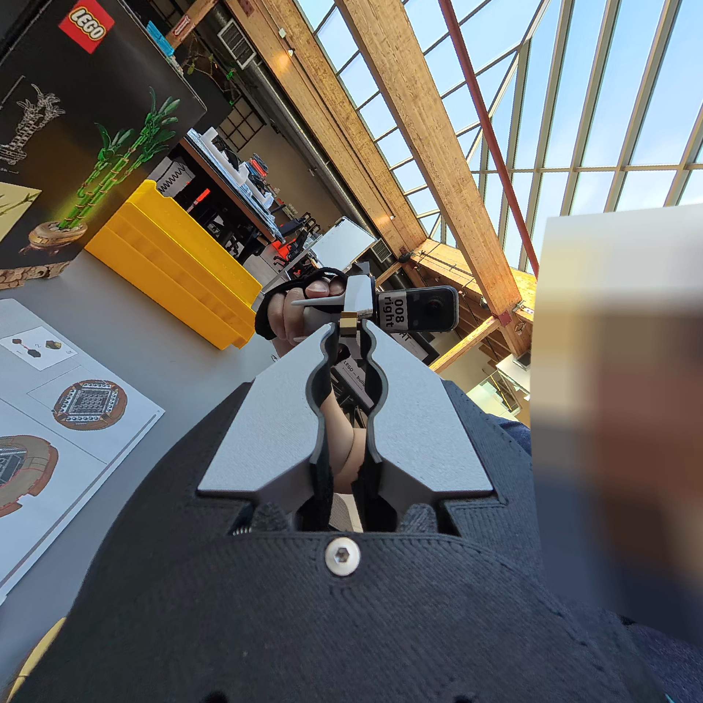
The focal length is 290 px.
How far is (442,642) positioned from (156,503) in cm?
5.9

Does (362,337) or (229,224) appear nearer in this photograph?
(362,337)

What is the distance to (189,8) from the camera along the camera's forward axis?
4899 mm

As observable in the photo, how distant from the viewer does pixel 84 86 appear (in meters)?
0.196

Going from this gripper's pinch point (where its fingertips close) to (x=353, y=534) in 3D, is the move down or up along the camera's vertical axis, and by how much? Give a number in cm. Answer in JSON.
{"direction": "down", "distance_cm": 4.7}

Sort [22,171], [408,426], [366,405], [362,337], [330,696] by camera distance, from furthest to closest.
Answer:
[366,405], [22,171], [362,337], [408,426], [330,696]

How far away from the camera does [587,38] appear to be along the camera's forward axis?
437.6 cm

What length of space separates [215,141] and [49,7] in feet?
6.150

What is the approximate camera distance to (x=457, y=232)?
4.878 metres

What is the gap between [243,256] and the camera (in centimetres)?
191.1

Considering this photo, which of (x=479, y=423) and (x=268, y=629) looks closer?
(x=268, y=629)

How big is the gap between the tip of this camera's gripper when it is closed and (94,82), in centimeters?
24.6

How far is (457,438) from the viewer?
0.076m

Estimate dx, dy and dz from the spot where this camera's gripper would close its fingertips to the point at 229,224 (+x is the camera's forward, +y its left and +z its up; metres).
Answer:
(1.520, 0.690, 0.703)

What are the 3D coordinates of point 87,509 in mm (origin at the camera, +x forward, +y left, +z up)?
(222, 199, -119)

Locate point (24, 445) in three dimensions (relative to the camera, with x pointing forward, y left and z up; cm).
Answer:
(21.7, 24.1, -6.9)

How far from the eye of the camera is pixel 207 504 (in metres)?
0.062

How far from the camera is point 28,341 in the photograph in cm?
27.2

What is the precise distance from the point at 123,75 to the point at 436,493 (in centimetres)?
32.7

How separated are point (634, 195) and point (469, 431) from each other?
654.8cm

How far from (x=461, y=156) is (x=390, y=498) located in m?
5.320

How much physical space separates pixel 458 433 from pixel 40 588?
0.877ft

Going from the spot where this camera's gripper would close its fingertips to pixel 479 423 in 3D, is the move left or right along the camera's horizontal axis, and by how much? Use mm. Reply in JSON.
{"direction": "right", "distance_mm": 35}

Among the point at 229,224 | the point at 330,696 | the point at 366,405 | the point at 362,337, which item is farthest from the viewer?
the point at 229,224

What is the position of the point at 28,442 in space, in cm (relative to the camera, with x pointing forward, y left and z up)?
(22.0, 24.1, -6.8)

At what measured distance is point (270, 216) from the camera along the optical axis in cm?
227.1

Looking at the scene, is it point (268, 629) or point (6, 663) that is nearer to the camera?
point (268, 629)
